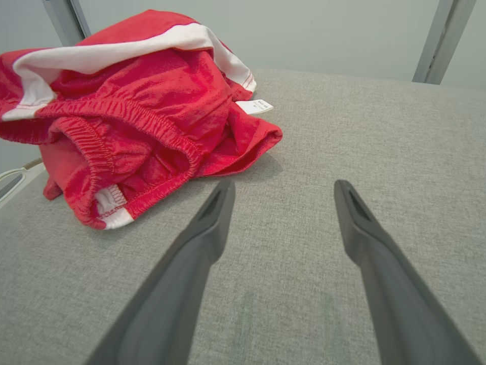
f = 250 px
**Question:** Could a parallel gripper set to 7cm close around the garment? Answer yes or no.
**Answer:** No

**Question:** How far does the garment extend at its longest? In centimetres, please. Leave out the unit.
**Answer:** 21.6

**Question:** Can you tell how far the garment is from the camera? In centimetres, please. Leave out the unit.
**Answer:** 17.2

